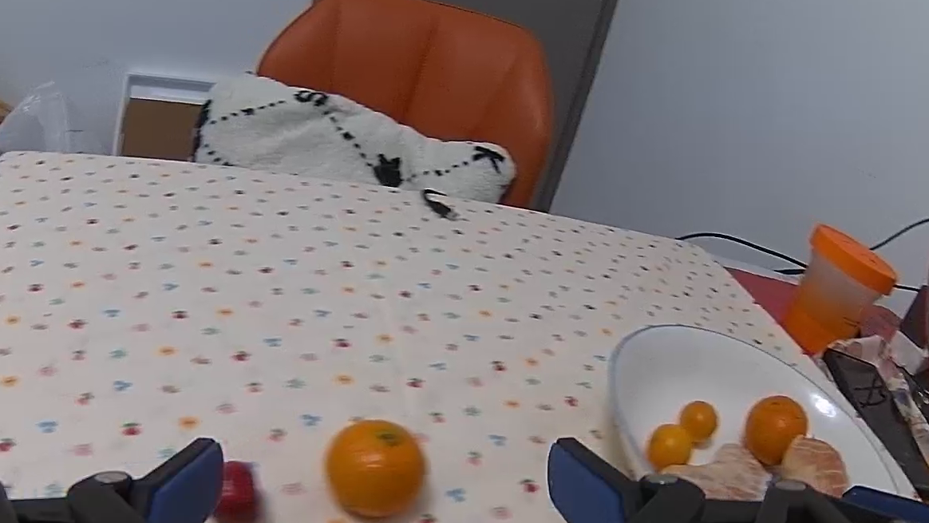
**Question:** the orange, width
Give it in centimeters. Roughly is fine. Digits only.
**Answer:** 4

